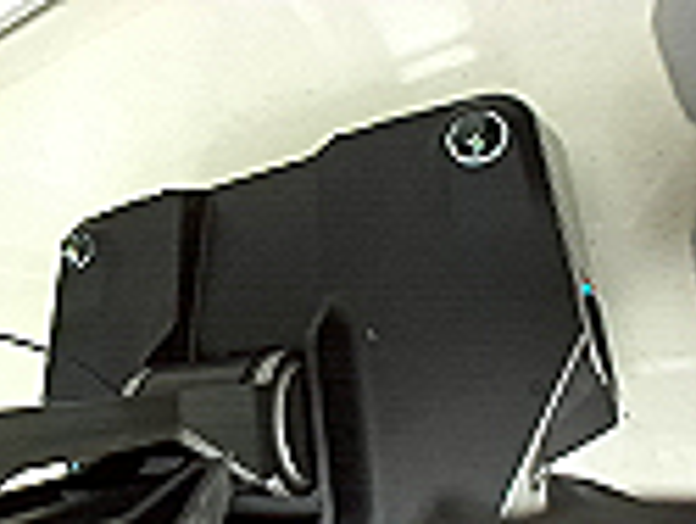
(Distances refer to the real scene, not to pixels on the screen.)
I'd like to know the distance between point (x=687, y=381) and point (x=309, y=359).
It's about 460 mm.
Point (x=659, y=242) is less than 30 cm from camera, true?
no
